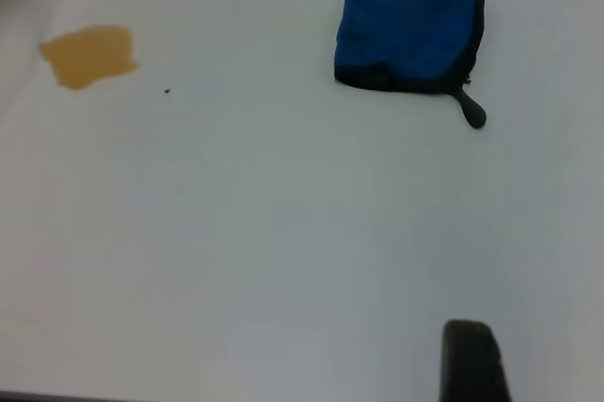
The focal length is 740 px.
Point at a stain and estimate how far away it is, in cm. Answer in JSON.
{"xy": [84, 56], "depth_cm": 61.4}
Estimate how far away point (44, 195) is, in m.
0.545
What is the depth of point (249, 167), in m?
0.557
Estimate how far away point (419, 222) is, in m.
0.531
